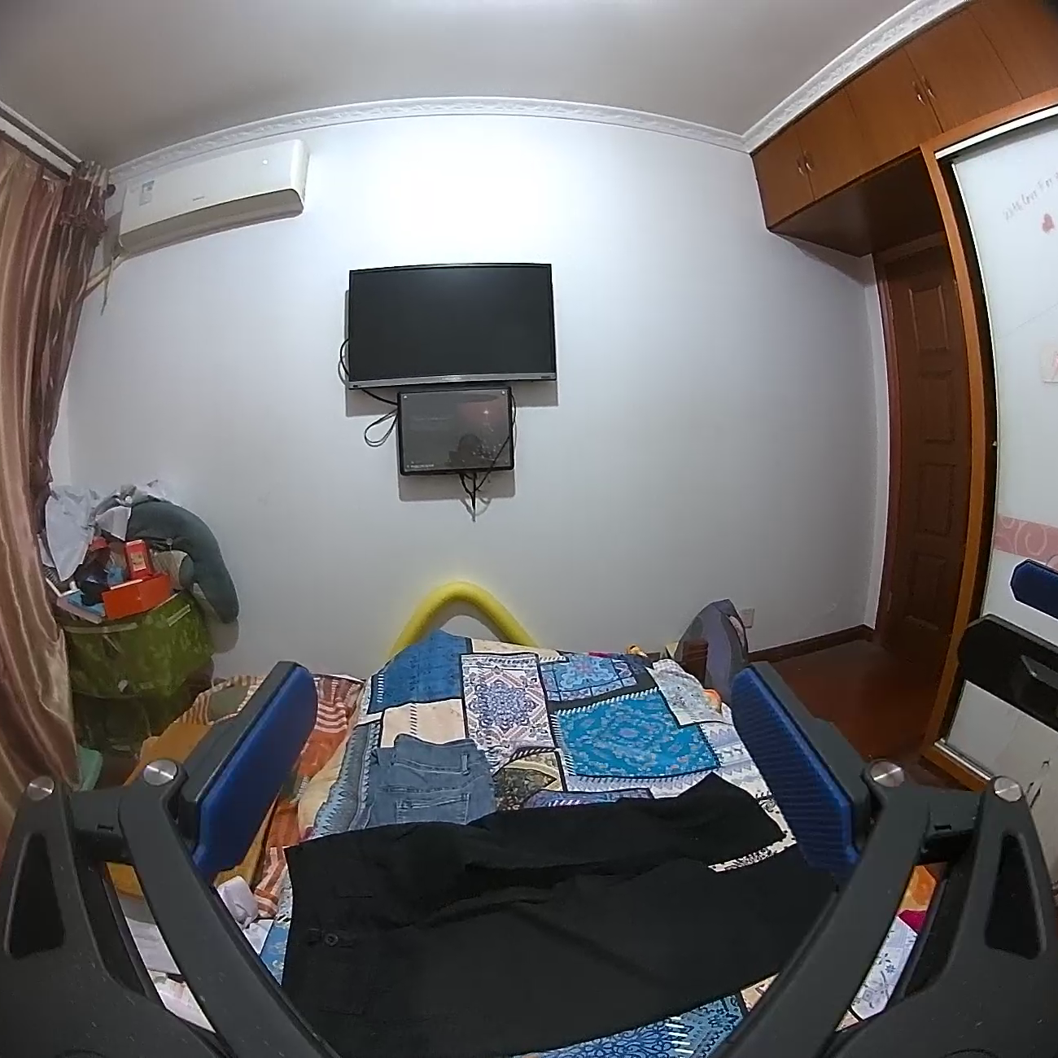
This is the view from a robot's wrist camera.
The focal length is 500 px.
(1) From the dark television at column 451, row 324 to the air conditioner at column 213, row 196: what is the 3D move in camera-relative left/right, up/down and forward/back?
Solution: left by 0.924 meters, up by 0.553 meters and back by 0.301 meters
(2) To drag the air conditioner across to the smaller screen, does it go up or down in the image?
Solution: down
(3) Which way must the air conditioner move to reach the smaller screen, left or right?
Solution: right
(4) Is the 0.2 meters finger gap too small to fit the smaller screen? Yes or no?
Solution: yes
